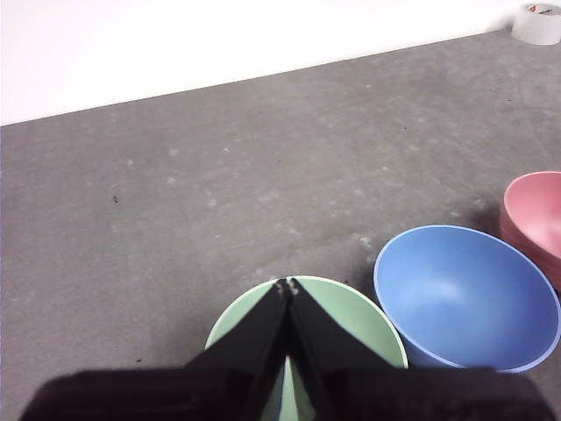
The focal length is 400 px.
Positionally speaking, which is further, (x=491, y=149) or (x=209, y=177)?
(x=491, y=149)

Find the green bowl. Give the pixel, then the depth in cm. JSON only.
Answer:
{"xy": [351, 320], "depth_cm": 34.7}

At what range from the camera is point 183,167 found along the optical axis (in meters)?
0.60

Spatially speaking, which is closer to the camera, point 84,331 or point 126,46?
point 84,331

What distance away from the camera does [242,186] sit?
0.57 metres

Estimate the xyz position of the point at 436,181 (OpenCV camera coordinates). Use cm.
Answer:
(21.2, -4.2, 56.5)

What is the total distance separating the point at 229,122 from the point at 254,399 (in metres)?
0.66

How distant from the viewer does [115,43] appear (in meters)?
0.69

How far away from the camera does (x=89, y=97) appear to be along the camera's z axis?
72.9 centimetres

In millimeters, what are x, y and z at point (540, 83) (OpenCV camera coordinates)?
(495, -250, 782)

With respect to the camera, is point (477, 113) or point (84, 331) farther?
point (477, 113)

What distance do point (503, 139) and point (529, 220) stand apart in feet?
0.73

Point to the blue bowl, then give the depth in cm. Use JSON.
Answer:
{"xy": [465, 299], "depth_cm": 40.2}

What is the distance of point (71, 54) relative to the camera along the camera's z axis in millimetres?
672

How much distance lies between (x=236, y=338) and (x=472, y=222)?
1.583ft

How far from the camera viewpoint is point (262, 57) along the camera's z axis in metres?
0.81

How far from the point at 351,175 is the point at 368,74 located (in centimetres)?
35.0

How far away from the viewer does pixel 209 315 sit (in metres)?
0.41

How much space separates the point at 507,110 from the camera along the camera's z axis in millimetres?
709
